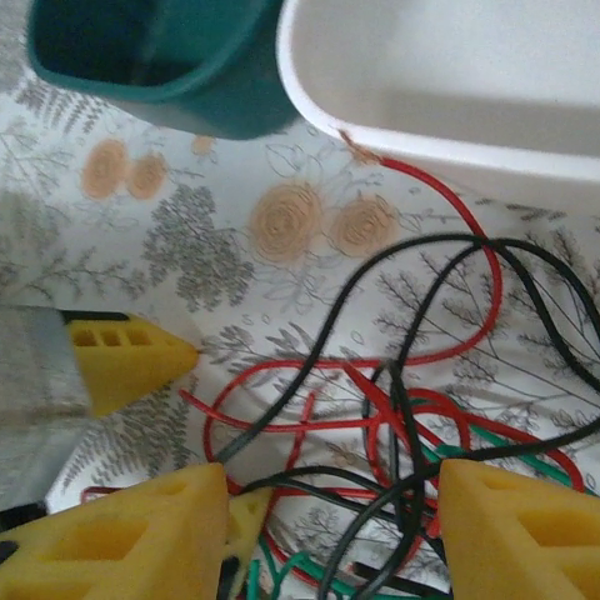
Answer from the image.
- move to the teal bin @ (208, 40) in tool frame: 2.7 inches left, 3.5 inches up and 9.8 inches forward.
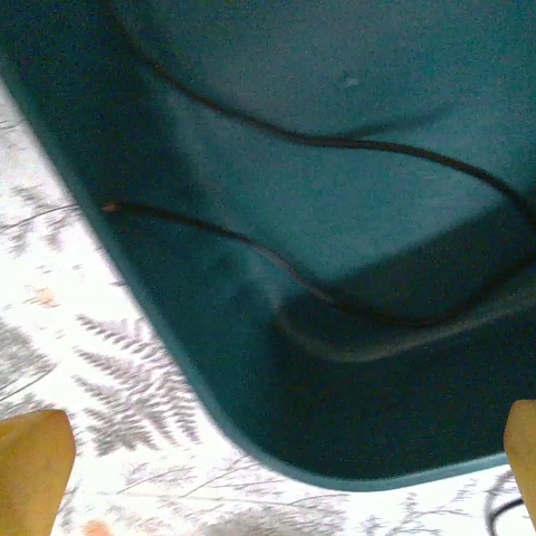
- move to the dark teal bin @ (515, 88) in tool frame: 3.1 inches right, 2.5 inches up and 3.6 inches forward.
